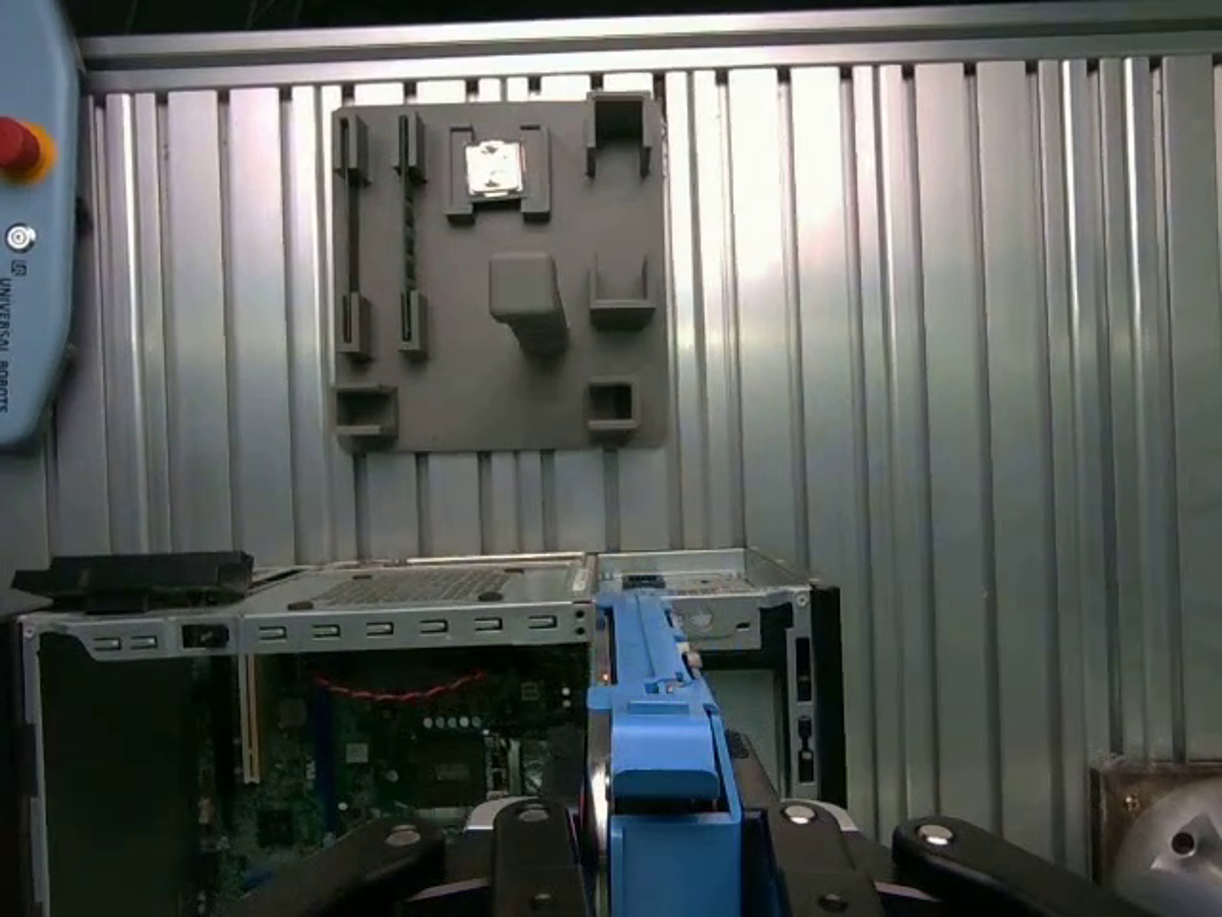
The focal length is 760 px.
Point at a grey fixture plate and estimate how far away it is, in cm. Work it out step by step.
Location: (461, 365)
Opposite edges: (497, 102), (502, 450)
Size in pixels = √((502 − 497)² + (450 − 102)²) = 348 px
Actual size ≈ 21.7 cm
Depth = focal length × actual size ÷ size in pixels = 760 × 21.7 ÷ 348 = 47.4 cm
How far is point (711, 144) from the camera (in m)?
0.480
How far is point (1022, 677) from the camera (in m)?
0.478
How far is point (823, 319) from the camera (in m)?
0.480
